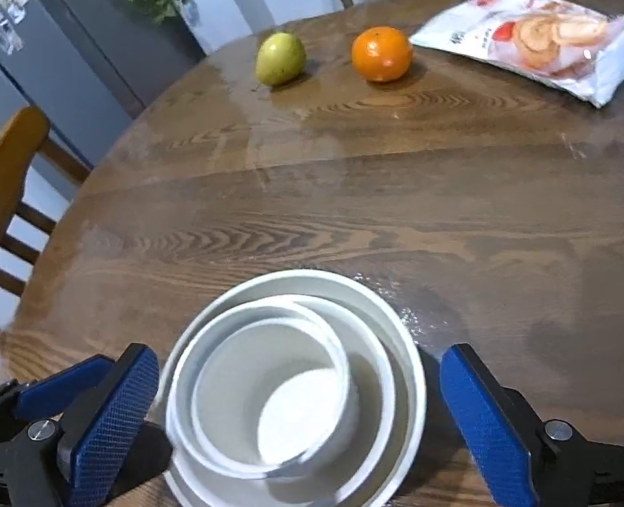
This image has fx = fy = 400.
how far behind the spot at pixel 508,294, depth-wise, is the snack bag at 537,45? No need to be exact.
About 4 centimeters.

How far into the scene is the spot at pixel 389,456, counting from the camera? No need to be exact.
About 15 centimeters.

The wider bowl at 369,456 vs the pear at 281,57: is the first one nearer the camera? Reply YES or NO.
YES.

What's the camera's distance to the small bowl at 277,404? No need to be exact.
About 22 centimeters.

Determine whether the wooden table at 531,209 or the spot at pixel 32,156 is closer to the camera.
The wooden table at 531,209.

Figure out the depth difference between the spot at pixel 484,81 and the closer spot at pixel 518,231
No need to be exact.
About 9 centimeters.

